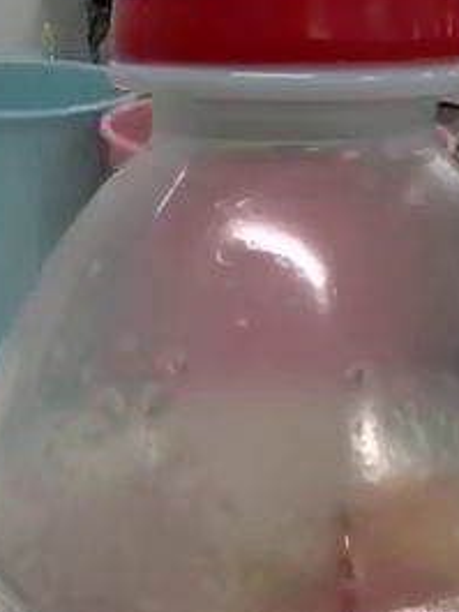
Query: How far back from the lens is the point at [31, 259]?
Result: 46.5 cm
Query: Say how far the point at [10, 271] is from the point at [5, 139].
Result: 6.7 cm
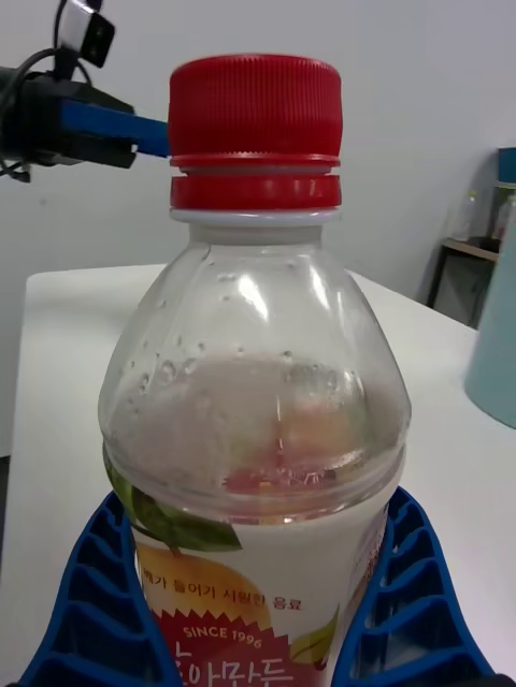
Query: How far back from the lens is the point at [498, 610]?
Result: 23.9 cm
Query: Say how far the point at [80, 114] is from the point at [488, 87].
Result: 181.7 cm
